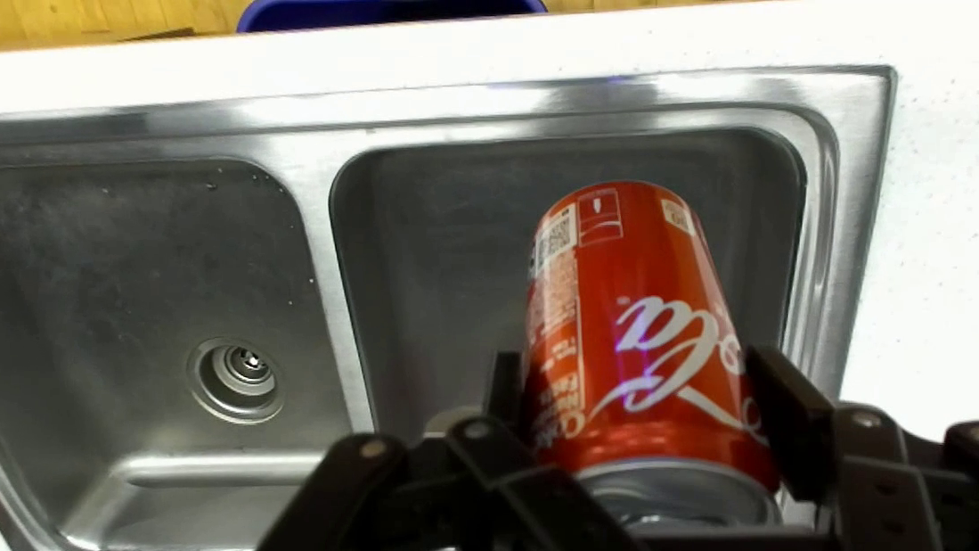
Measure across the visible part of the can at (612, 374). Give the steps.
True size ≈ 4.7 cm
Endpoints: (526, 399), (737, 338)
Apparent size = √((737 - 526)² + (399 - 338)²) = 220 px
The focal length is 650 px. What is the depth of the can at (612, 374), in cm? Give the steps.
Distance from the camera = focal length · true size / apparent size = 650 · 4.7 / 220 = 13.9 cm
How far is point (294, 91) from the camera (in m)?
0.44
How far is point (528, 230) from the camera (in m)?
0.62
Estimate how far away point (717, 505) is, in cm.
12.0
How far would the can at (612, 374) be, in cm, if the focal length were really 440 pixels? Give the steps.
Distance from the camera = focal length · true size / apparent size = 440 · 4.7 / 220 = 9.4 cm
